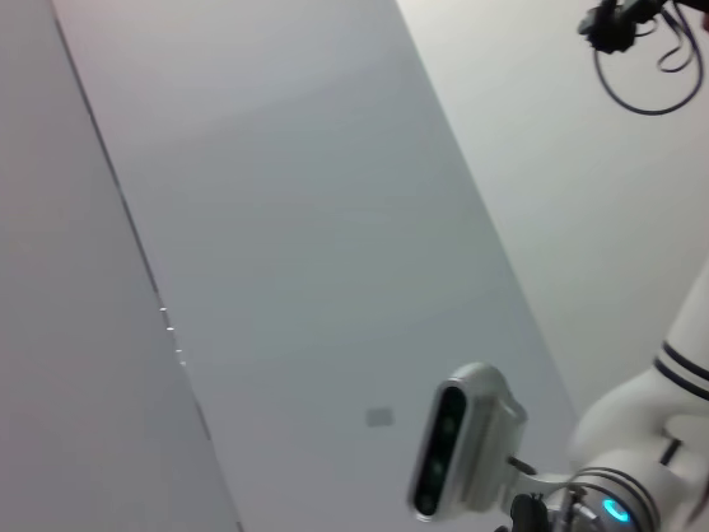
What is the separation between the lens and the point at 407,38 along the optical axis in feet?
2.958

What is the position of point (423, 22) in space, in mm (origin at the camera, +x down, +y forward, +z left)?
(-356, 1139, -100)

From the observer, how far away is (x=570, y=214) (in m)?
1.122

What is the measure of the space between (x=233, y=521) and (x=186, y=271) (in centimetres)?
29.9

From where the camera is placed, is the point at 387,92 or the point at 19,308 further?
the point at 387,92

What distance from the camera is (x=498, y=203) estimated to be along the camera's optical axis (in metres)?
1.131

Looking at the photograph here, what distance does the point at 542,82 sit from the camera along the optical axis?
1153mm

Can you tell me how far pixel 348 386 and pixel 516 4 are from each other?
659mm

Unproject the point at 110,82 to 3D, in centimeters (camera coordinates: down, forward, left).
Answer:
(-23.7, 99.3, 31.5)

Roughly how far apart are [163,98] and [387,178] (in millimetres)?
310

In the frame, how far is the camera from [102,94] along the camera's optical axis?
3.259 ft

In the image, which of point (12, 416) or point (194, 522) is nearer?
point (12, 416)

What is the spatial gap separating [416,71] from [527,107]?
1.037ft

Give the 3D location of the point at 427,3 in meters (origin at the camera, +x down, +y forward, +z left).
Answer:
(-0.381, 1.132, -0.105)

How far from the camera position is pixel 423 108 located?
2.920ft

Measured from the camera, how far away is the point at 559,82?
1.148 m

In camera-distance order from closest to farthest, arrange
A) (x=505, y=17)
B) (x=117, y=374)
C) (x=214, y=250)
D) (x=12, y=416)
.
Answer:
1. (x=12, y=416)
2. (x=117, y=374)
3. (x=214, y=250)
4. (x=505, y=17)

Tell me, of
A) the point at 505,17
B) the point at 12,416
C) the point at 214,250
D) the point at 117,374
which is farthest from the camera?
the point at 505,17

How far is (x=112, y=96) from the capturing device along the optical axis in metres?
0.990

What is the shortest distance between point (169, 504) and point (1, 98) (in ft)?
1.551

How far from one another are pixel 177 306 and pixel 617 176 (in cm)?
63.5

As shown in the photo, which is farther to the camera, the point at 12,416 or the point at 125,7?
the point at 125,7

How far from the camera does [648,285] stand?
1.088 m
